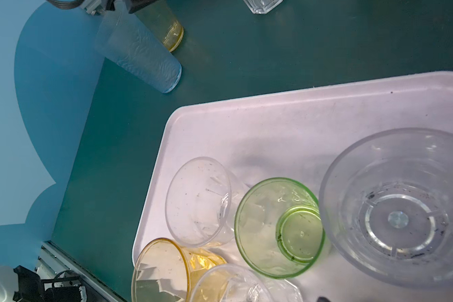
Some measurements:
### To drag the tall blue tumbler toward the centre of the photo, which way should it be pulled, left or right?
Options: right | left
right

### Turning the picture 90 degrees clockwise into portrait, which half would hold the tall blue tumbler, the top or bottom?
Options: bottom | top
top

